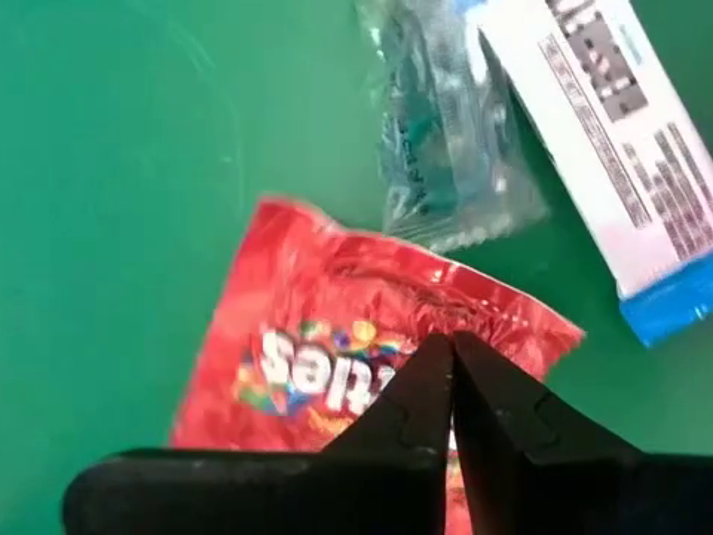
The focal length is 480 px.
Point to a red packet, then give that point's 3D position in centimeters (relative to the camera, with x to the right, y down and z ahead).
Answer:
(308, 357), at (-1.1, 2.1, 11.6)

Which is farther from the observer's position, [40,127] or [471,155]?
[40,127]

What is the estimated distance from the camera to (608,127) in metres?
0.10

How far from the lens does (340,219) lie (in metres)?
0.12

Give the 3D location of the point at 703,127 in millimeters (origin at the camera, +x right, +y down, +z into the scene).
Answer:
(81, -33, 107)

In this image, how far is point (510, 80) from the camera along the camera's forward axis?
10.4 cm

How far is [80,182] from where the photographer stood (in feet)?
0.43

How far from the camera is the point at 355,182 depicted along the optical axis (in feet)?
0.40

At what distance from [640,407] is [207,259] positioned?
0.12 meters

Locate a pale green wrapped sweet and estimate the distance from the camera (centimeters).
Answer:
(441, 141), 10.8 centimeters

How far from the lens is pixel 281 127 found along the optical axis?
0.400 ft

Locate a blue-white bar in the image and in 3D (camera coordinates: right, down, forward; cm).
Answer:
(621, 134), at (5.8, -2.9, 10.1)

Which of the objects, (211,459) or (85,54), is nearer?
(211,459)

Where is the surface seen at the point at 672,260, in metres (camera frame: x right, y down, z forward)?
(0.071, -0.002, 0.103)

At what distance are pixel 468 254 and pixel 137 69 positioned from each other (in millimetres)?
95

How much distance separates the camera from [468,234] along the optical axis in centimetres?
11.1

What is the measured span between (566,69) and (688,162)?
3.4cm

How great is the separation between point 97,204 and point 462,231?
0.312 ft

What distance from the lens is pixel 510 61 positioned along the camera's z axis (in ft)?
0.34
